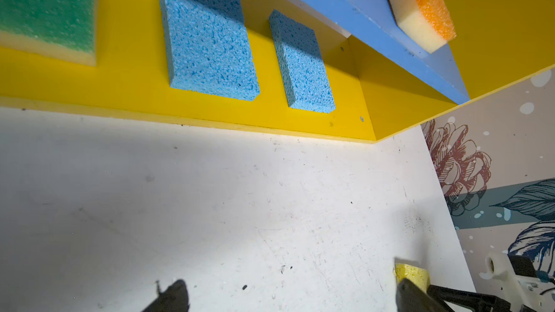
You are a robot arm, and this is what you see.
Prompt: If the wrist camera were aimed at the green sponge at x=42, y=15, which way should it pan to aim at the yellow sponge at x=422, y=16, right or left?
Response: right

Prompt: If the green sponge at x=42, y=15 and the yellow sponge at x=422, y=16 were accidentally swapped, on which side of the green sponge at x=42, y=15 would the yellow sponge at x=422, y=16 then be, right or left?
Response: left

